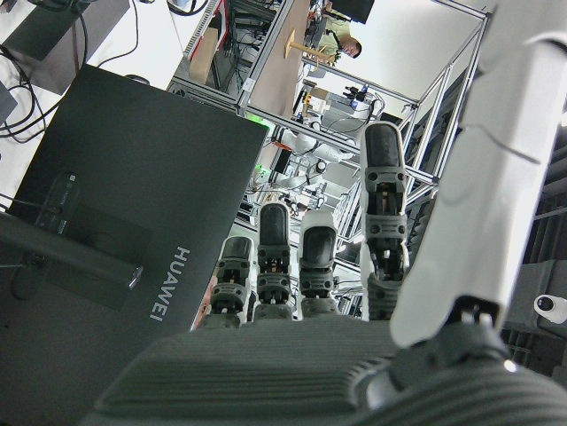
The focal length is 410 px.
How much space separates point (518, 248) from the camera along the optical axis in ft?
0.265

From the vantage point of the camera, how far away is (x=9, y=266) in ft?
1.816

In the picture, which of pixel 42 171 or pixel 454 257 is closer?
pixel 454 257

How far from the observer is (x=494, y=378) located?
0.209 ft

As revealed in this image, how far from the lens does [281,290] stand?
0.211 meters

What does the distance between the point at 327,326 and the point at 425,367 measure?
3.1 centimetres

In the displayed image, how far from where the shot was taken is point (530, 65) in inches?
3.16

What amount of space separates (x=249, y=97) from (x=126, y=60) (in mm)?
1442

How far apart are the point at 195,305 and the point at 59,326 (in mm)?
191

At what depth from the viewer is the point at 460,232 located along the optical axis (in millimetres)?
82

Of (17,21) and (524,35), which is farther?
(17,21)

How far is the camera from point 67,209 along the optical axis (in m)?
0.600

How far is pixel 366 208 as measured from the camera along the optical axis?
176 millimetres

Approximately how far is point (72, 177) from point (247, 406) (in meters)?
0.623

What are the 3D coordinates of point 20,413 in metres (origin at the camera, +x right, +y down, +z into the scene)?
(-0.362, 0.270, 0.559)

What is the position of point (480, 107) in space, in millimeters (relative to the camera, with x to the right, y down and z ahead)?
(41, -23, 86)

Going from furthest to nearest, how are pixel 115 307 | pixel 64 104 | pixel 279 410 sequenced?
pixel 64 104 > pixel 115 307 > pixel 279 410

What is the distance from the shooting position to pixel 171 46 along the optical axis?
113.1 centimetres

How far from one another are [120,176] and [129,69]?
46.8 cm

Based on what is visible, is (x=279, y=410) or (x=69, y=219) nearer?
(x=279, y=410)

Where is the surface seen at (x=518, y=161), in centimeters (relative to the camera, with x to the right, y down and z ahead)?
(4.5, -1.0, 7.9)

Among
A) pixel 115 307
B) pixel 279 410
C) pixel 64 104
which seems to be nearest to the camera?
pixel 279 410

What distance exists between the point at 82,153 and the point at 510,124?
639 millimetres
